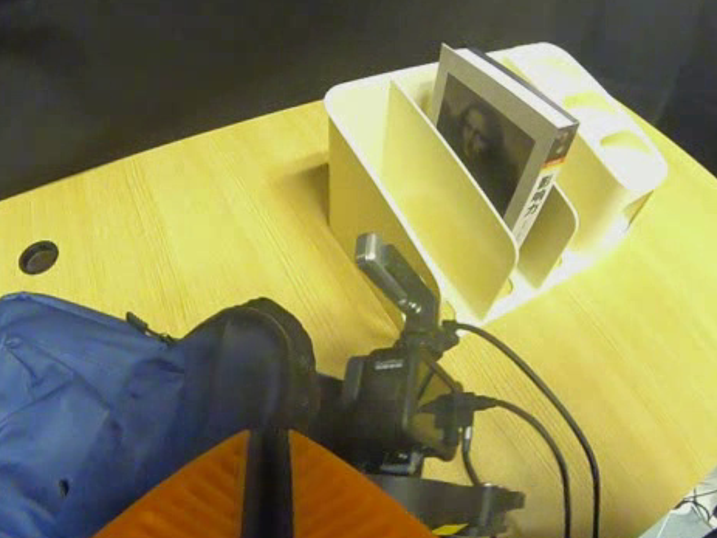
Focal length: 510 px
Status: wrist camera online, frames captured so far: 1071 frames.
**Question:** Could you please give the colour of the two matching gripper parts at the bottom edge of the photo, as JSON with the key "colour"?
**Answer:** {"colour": "orange"}

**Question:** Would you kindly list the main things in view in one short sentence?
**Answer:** I can see a white rack holding a book, a blue bag, a black device with cables, and orange gripper parts on or above a pale wooden table.

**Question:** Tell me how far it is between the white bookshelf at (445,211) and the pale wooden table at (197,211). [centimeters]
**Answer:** 28.8

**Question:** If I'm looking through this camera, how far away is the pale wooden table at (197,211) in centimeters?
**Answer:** 55.9

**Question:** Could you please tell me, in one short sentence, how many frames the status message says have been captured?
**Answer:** The status message says 1071 frames have been captured.

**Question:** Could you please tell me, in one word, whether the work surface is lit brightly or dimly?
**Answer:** Brightly

